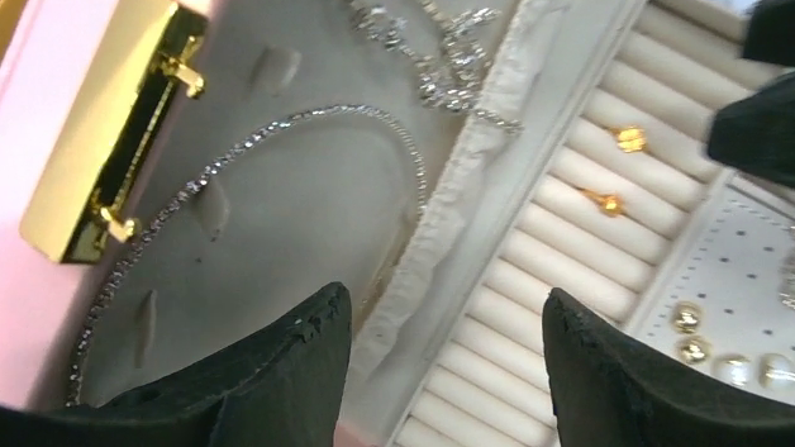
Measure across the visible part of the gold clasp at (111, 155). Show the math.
Actual size ≈ 3.3 cm
Endpoints: (63, 262), (180, 3)
Apparent size = √((180 - 63)² + (262 - 3)²) = 284 px
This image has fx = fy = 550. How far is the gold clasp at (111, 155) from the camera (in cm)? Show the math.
Depth = focal length · actual size / apparent size = 550 · 3.3 / 284 = 6.4 cm
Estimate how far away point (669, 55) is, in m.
0.219
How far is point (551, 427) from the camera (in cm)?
23.3
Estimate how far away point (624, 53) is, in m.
0.222
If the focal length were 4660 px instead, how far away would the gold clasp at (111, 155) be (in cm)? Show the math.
Depth = focal length · actual size / apparent size = 4660 · 3.3 / 284 = 54.1 cm
